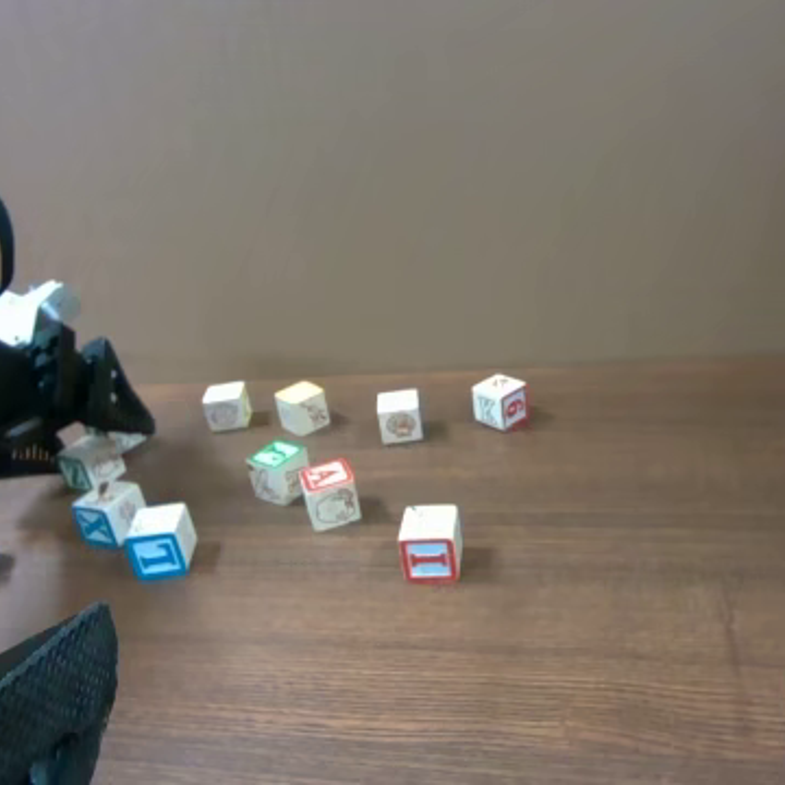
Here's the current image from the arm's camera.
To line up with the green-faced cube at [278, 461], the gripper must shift left.
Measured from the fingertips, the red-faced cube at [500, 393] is 42.7cm away.
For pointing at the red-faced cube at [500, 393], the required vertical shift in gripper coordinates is down.
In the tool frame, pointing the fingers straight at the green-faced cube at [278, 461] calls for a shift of 11.9cm to the left and 16.2cm down.
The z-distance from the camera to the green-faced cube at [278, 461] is 46.1cm.
